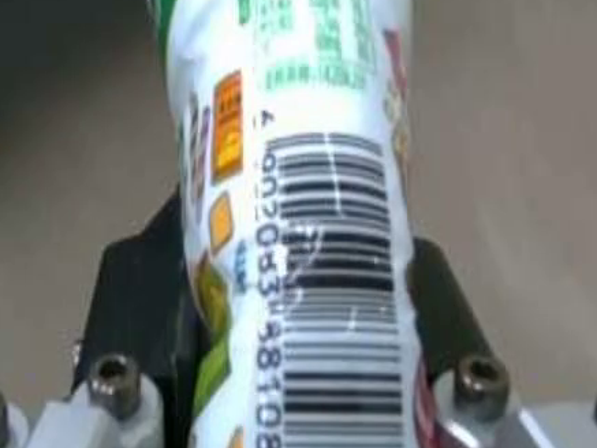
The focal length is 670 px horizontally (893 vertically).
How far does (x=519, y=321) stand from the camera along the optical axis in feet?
1.41

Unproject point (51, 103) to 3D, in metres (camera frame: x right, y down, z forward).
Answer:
(-0.221, -0.081, 0.578)

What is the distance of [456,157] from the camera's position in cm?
52.4

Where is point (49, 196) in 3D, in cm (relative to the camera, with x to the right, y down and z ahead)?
(-19.4, -1.6, 50.4)

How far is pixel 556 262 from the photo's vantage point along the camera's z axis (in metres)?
0.46

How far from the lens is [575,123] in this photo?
21.63 inches

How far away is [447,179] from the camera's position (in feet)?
1.68

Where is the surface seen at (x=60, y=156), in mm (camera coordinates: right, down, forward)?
(-196, -42, 534)

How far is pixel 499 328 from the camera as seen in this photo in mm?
427

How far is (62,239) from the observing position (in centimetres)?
47.6

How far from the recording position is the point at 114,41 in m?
0.63

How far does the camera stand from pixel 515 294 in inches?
17.48
